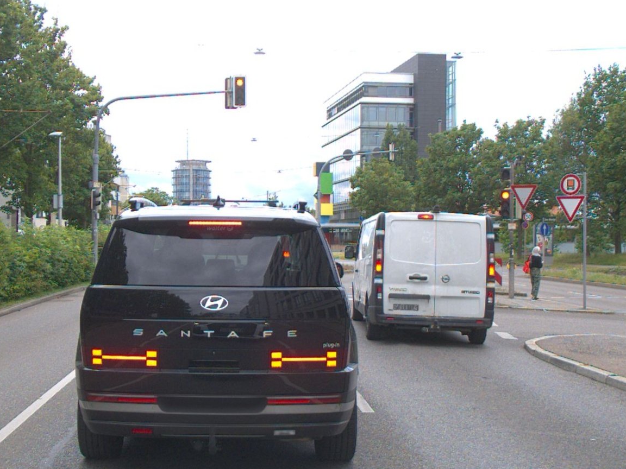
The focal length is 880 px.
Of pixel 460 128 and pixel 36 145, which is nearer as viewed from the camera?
pixel 36 145

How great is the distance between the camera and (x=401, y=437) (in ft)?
22.7

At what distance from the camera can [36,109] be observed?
42.0 m

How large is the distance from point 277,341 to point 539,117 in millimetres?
58799

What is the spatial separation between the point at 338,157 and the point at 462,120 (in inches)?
929

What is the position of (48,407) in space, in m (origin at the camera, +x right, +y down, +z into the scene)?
(-2.45, 1.53, 7.95)

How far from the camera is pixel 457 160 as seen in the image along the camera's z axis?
65506 millimetres

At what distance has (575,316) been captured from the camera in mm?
22948

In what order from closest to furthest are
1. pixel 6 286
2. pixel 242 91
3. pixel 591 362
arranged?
pixel 591 362
pixel 6 286
pixel 242 91

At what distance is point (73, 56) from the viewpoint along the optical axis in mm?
50995

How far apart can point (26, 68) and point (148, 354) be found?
4081 cm

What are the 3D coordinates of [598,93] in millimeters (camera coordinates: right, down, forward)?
(20960, -9895, 66441)

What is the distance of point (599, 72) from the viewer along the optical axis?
6548cm

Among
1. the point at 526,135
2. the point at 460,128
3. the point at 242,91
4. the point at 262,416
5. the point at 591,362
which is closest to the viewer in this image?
the point at 262,416

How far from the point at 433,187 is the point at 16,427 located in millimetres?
62771

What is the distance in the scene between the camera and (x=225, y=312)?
5.07m

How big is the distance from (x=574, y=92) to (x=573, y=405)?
200ft

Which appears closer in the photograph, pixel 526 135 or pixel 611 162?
pixel 611 162

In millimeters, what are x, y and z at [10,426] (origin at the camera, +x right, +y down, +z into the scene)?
(-2495, 1508, 7063)

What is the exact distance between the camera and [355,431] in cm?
563

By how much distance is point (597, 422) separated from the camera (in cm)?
772

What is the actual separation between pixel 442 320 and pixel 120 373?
8.49 meters

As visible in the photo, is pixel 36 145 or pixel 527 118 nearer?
pixel 36 145
